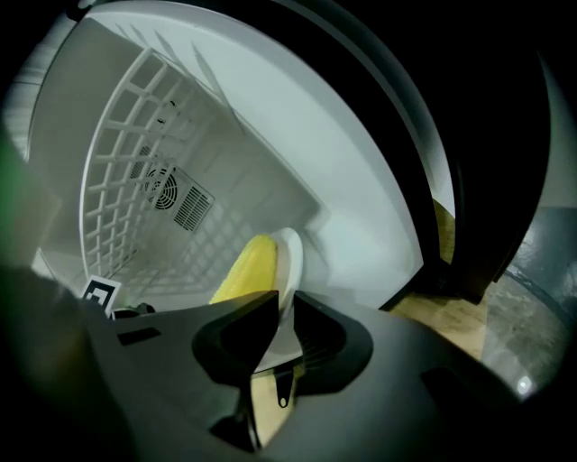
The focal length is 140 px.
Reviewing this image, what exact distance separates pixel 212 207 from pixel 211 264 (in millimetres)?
135

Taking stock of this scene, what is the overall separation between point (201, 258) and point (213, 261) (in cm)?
2.9

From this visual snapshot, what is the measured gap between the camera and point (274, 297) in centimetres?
9.6

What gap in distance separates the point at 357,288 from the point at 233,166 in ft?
0.817

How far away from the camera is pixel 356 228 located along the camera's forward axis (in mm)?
118

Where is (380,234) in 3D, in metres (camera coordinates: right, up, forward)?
(0.065, -0.004, 0.086)

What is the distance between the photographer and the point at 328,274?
0.130 meters

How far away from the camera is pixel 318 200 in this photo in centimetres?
19.6

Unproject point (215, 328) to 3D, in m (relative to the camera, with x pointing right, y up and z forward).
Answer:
(-0.033, -0.045, 0.049)

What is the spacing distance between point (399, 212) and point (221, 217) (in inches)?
10.73

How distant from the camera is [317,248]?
0.169 meters

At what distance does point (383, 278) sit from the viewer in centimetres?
8.7

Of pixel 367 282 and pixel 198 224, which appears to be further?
pixel 198 224

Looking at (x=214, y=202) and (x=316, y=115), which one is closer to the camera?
(x=316, y=115)

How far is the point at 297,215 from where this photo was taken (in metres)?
0.264

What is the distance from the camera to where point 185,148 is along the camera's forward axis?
182 millimetres

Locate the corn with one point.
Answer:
(244, 270)

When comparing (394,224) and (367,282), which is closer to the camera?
(394,224)
